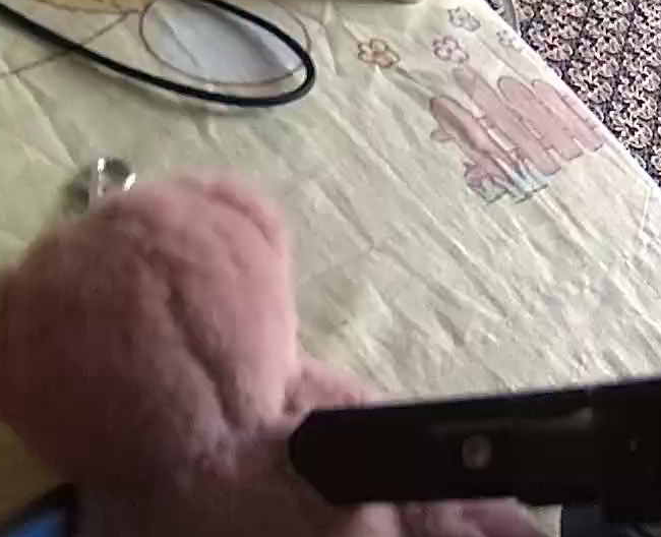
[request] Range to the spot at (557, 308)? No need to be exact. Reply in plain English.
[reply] 24 centimeters.
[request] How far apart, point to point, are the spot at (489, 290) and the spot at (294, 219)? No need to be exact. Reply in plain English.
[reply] Close to 6 centimeters.
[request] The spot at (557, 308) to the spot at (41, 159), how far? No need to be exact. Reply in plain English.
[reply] Around 17 centimeters, point to point.
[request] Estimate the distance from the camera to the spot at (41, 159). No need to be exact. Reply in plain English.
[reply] It's 22 centimeters away.
